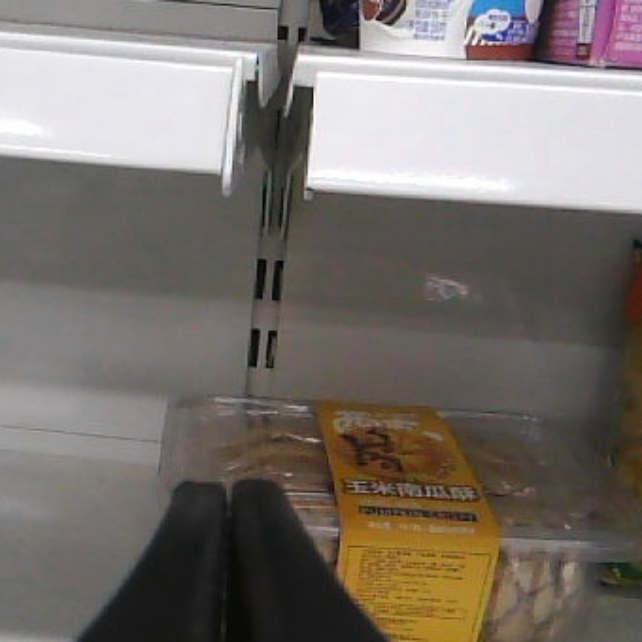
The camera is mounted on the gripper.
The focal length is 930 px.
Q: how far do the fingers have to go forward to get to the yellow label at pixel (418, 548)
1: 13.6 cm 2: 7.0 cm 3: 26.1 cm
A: 3
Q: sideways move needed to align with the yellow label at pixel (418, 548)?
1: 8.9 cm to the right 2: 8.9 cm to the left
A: 1
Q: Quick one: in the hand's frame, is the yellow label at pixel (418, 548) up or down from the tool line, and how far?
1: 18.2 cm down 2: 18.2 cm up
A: 1
